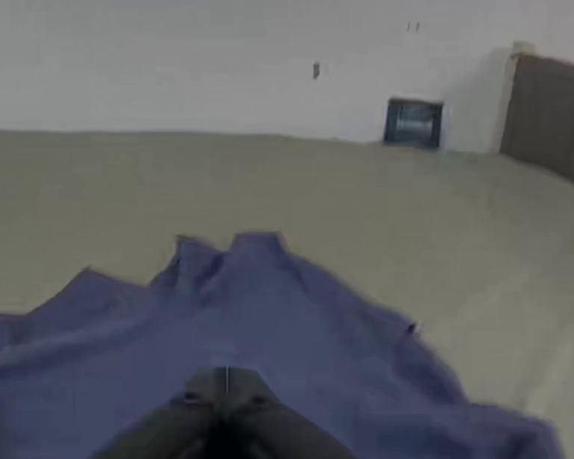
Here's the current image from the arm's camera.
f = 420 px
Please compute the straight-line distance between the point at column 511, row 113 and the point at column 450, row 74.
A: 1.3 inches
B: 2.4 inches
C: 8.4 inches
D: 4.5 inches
C
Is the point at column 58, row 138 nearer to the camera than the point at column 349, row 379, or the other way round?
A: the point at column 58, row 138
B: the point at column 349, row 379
B
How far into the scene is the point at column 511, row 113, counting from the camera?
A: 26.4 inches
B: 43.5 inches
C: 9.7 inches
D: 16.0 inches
B
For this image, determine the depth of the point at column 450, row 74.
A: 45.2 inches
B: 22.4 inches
A
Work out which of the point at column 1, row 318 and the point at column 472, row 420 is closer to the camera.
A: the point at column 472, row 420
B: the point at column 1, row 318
A
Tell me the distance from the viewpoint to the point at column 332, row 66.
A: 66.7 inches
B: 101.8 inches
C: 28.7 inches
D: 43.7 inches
D
